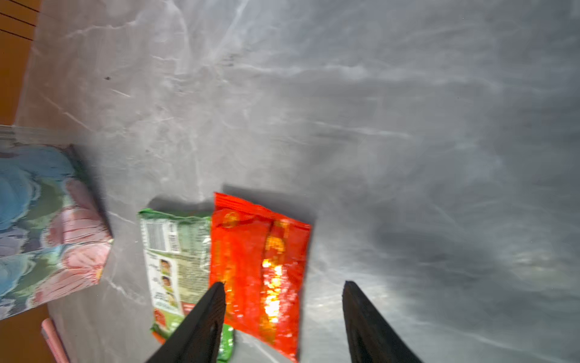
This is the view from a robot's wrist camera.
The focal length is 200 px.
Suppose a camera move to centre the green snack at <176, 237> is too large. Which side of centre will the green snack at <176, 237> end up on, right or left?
Right

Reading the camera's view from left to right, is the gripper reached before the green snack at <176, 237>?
No

